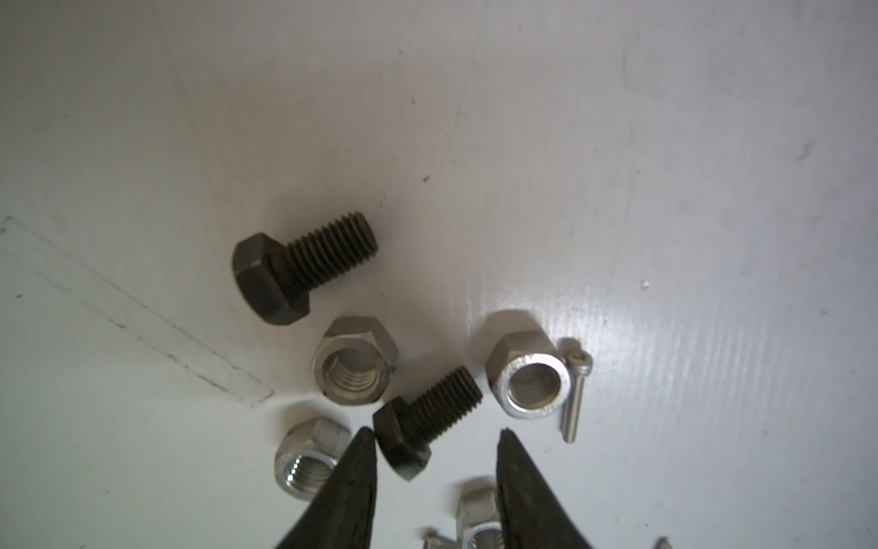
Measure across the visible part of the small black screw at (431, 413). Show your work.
True size ~ 3.4 cm
Edge pixels: (383, 454), (473, 379)
Apparent size = sqrt((473 - 383)**2 + (454 - 379)**2) = 117 px
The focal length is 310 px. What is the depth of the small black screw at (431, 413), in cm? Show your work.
Distance from the camera = focal length * true size / apparent size = 310 * 3.4 / 117 = 9.0 cm
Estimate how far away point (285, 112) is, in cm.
8.2
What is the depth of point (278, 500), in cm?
12.7
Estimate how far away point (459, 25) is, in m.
0.076
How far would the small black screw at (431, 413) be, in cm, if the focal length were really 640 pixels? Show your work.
Distance from the camera = focal length * true size / apparent size = 640 * 3.4 / 117 = 18.6 cm
